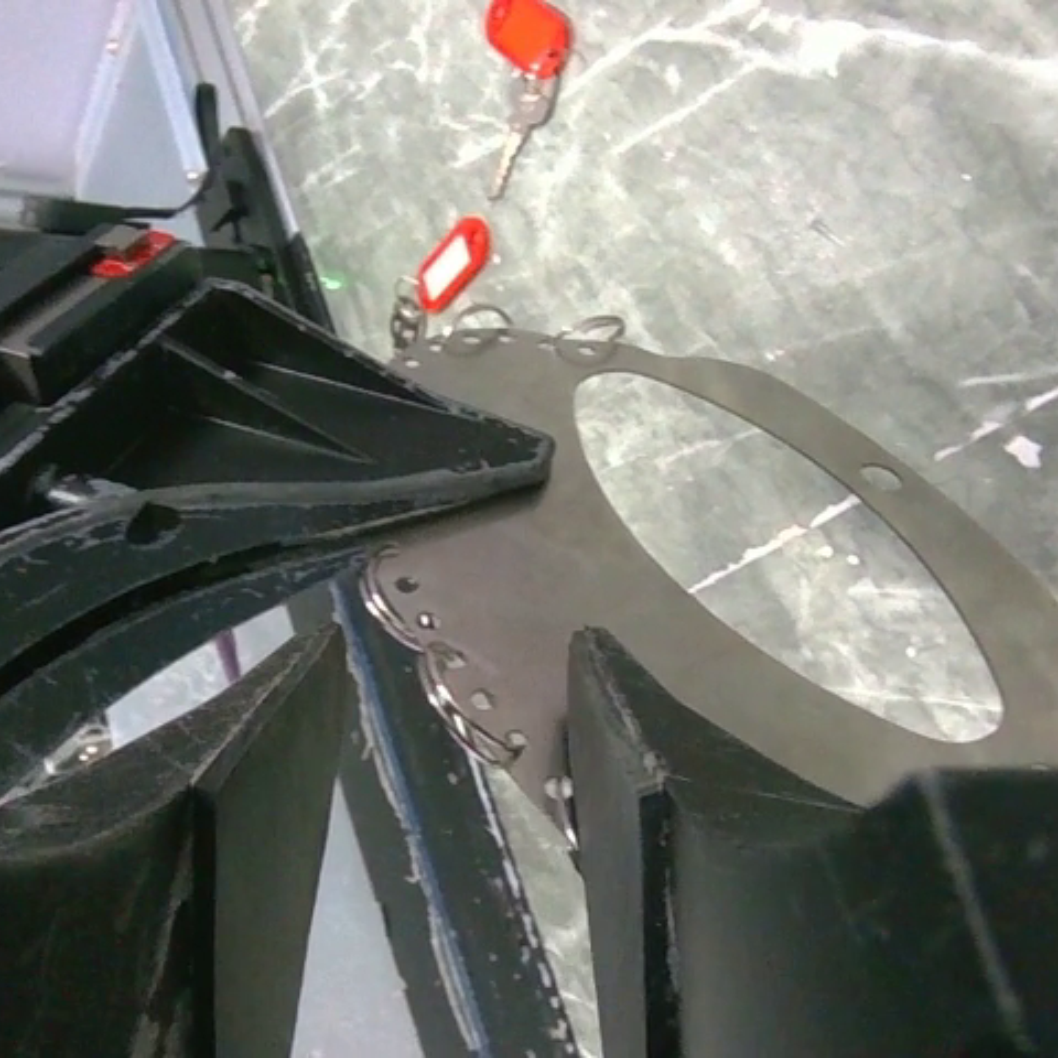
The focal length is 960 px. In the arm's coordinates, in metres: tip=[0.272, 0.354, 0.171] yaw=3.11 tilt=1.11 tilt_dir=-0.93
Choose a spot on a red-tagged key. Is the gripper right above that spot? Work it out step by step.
Red-tagged key: pixel (459, 254)
Spot straight below the gripper: (666, 609)
Error right in the picture ≈ -0.198 m
Error up in the picture ≈ 0.104 m
Picture right, in the arm's axes = (cos(yaw), sin(yaw)) = (cos(3.11), sin(3.11)) = (-1.000, 0.032)
Picture up, in the arm's axes = (-sin(yaw), cos(yaw)) = (-0.032, -1.000)
Move = error right × picture right + error up × picture up = -0.198 × (-1.000, 0.032) + 0.104 × (-0.032, -1.000) = (0.195, -0.110) m
New position = tip + move = (0.272, 0.354) + (0.195, -0.110) = (0.467, 0.244) m
Length of the move = √(0.195² + (-0.110)²) = 0.224 m
Lined up (within 0.02 m)? 0.224 ≥ 0.02, so no
